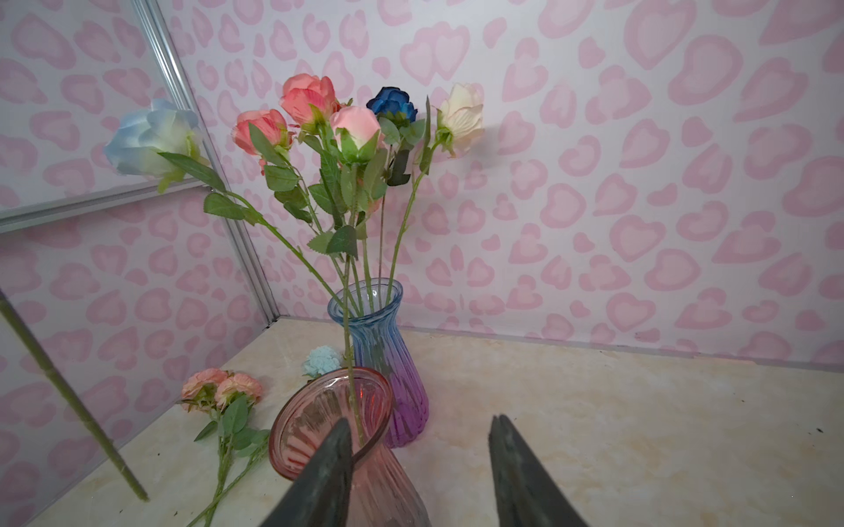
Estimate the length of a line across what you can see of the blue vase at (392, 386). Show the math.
Real size ≈ 21.9 cm
Opposite edges: (370, 288), (405, 444)
Size in the image = √((405 - 370)² + (444 - 288)²) = 160 px
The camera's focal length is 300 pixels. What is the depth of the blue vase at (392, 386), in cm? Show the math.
Distance from the camera = focal length × real size / size in the image = 300 × 21.9 / 160 = 41.1 cm
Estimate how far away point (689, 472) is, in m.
0.342
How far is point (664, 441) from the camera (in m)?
0.377
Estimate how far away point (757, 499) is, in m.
0.310
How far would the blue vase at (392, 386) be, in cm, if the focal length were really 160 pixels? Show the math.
Distance from the camera = focal length × real size / size in the image = 160 × 21.9 / 160 = 21.9 cm
